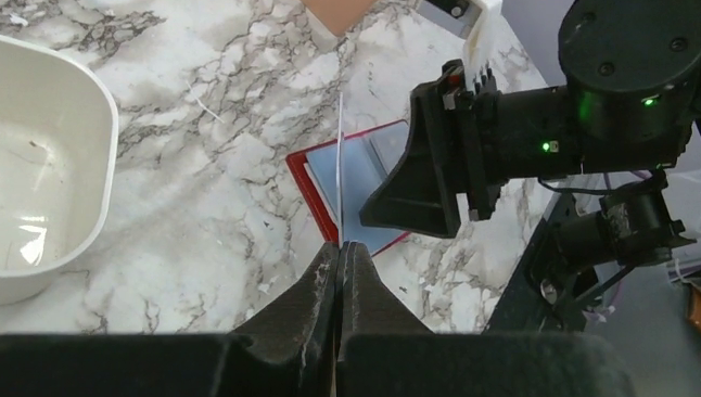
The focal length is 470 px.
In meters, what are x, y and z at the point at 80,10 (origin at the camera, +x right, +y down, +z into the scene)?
(-0.177, -0.124, 0.312)

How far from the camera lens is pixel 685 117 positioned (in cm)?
21.9

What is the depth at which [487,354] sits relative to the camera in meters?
0.033

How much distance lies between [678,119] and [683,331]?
699 mm

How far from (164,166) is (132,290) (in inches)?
3.23

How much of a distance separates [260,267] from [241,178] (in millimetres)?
66

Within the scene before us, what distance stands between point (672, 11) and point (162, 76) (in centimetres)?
30.1

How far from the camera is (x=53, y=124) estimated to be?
25.9 cm

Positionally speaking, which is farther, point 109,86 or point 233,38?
point 233,38

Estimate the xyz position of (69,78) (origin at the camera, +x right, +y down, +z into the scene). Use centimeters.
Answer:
(-13.1, -5.6, 22.3)

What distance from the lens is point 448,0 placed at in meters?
0.267

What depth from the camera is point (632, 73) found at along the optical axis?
18.8 centimetres

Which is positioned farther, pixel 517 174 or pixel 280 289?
pixel 280 289

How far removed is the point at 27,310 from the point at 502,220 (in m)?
0.448

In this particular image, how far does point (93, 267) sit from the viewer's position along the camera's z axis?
0.873 feet

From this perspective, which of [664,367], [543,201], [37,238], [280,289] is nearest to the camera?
[37,238]

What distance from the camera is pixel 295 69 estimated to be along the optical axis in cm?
41.3

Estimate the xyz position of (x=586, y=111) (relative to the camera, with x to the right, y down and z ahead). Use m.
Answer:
(0.111, -0.041, 0.216)

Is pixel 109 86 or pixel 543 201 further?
pixel 543 201

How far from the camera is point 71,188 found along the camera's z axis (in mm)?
272

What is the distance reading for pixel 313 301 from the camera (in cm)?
9.4

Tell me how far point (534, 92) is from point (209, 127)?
0.222m

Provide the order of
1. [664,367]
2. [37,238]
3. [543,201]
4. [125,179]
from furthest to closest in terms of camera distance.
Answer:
[664,367] > [543,201] > [125,179] > [37,238]
